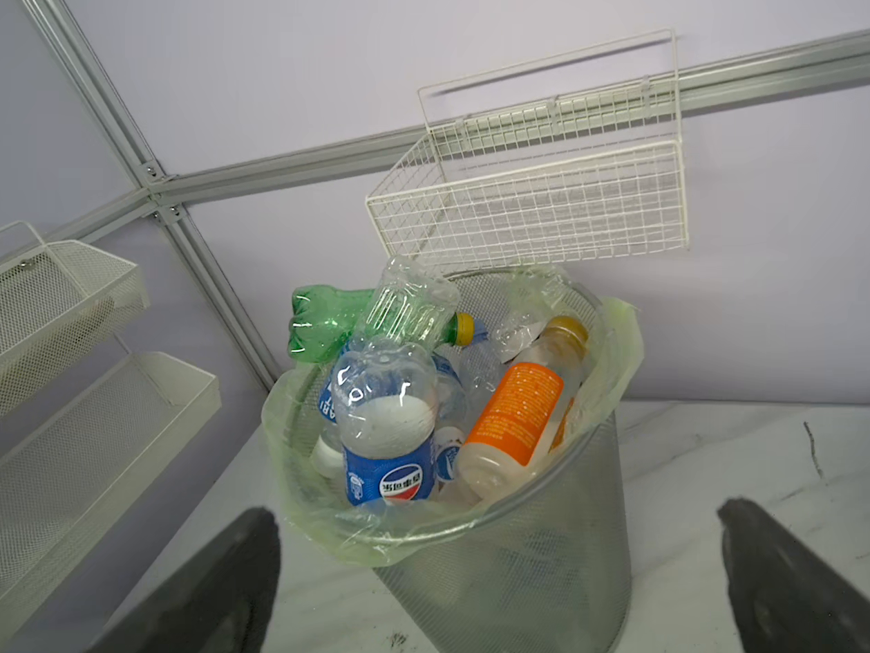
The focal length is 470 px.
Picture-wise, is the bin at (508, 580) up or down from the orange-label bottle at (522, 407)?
down

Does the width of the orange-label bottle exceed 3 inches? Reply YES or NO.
NO

